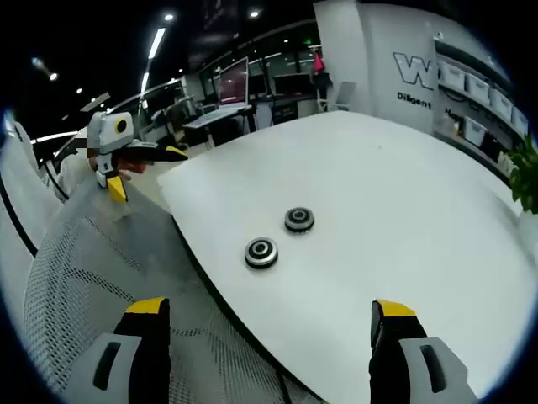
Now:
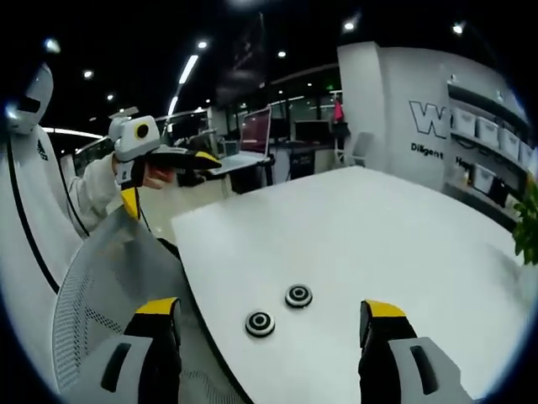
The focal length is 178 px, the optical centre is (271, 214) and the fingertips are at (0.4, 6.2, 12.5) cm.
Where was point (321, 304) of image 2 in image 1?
[324, 227]
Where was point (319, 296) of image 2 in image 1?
[320, 220]
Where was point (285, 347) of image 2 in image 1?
[290, 280]
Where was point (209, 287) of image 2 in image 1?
[202, 229]
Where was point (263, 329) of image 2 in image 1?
[265, 258]
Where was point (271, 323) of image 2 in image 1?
[273, 250]
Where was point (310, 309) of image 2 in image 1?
[313, 234]
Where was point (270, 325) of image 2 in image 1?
[272, 253]
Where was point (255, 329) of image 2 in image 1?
[255, 259]
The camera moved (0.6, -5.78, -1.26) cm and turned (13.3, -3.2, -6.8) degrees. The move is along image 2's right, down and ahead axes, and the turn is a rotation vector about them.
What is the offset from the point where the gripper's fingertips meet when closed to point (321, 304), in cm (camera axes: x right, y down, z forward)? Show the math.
In image 1: (324, 227)
Lens distortion: too large to triangulate
Depth by eye ≈ 25.6 cm
Right of the camera ≈ 8.2 cm
Down from the camera ≈ 14.7 cm
Offset = (right, down, depth) - fingertips = (8.2, 14.7, 25.6) - (0.4, 6.2, 12.5) = (7.8, 8.5, 13.1) cm
If I closed now, would that point be between the fingertips? no
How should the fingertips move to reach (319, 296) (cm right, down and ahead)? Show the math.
In image 1: (320, 220)
Lens distortion: too large to triangulate
Depth by eye ≈ 27.1 cm
Right of the camera ≈ 8.1 cm
Down from the camera ≈ 13.9 cm
Offset = (right, down, depth) - fingertips = (8.1, 13.9, 27.1) - (0.4, 6.2, 12.5) = (7.7, 7.7, 14.6) cm
If I closed now, would that point be between the fingertips? no
